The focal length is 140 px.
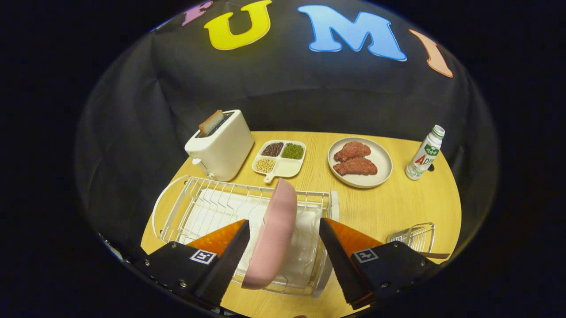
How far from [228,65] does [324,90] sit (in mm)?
382

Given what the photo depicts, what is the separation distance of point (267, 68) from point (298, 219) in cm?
54.7

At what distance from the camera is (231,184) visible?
1.024ft

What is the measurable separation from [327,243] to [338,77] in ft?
1.723

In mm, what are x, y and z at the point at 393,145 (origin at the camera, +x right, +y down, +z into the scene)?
(394, -85, 431)

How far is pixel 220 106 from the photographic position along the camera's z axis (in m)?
0.554

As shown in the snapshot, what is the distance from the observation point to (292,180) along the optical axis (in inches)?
15.53

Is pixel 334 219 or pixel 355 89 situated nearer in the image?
pixel 334 219

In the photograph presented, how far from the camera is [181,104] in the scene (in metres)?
0.556

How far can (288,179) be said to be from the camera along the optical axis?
0.400m

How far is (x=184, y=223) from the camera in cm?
31.3

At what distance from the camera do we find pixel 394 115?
42.7 centimetres

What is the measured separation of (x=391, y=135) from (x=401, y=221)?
422 mm

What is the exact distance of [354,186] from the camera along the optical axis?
1.087 feet

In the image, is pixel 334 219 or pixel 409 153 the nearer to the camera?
pixel 334 219

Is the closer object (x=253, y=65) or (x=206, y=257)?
(x=206, y=257)

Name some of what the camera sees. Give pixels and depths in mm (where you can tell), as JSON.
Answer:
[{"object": "green cap", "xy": [438, 130]}, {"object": "beige round plate", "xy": [381, 167], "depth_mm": 362}, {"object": "white sectioned dish", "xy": [279, 159], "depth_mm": 440}, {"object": "small wire basket", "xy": [413, 236]}, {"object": "white wire dish rack", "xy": [198, 207]}, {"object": "dark brown handle", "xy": [435, 255]}]

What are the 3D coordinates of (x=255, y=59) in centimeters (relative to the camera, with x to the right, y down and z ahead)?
(-11.4, -42.8, 37.2)
